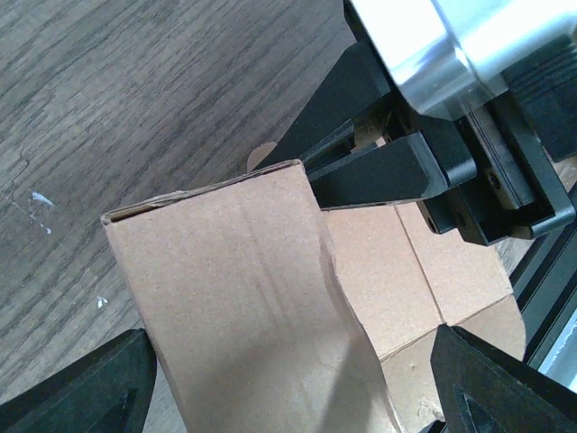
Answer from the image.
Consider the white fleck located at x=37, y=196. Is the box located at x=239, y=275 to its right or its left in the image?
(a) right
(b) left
(a) right

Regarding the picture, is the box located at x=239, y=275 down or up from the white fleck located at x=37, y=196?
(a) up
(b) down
(b) down

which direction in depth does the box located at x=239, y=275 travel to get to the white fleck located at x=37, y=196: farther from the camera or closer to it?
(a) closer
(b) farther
(b) farther

